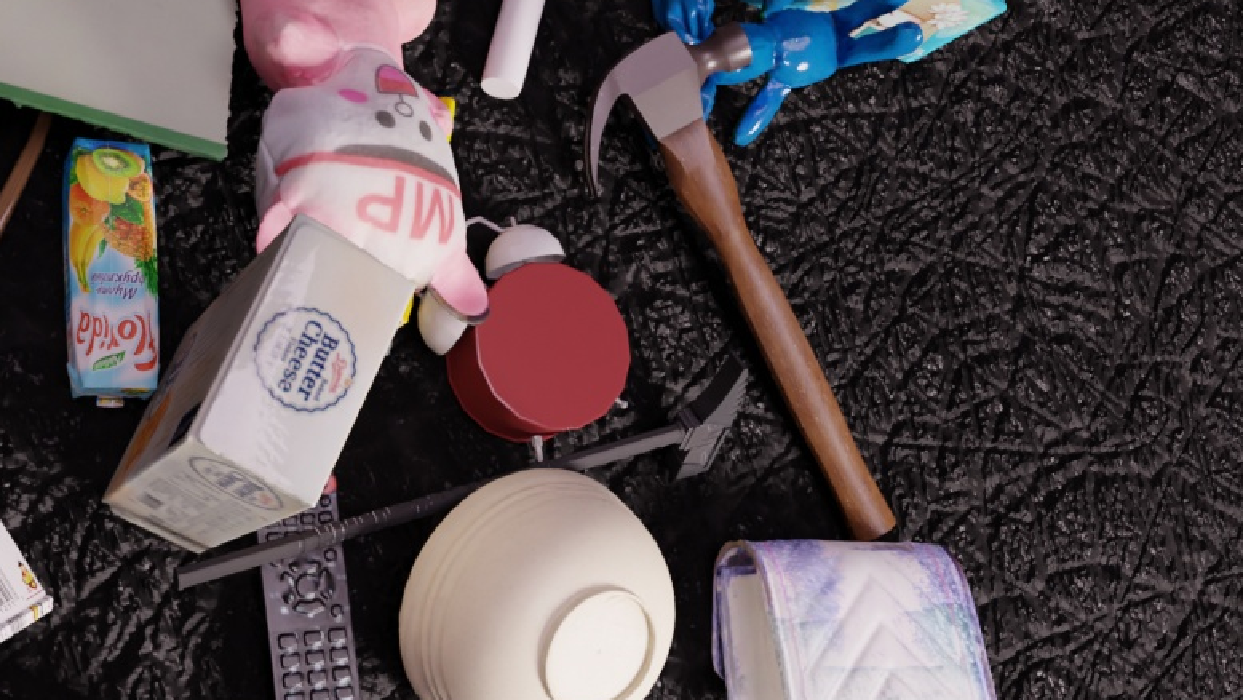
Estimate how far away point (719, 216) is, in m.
0.844
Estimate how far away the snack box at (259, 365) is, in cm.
64.9
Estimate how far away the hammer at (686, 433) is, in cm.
75.8
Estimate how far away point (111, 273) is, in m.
0.697
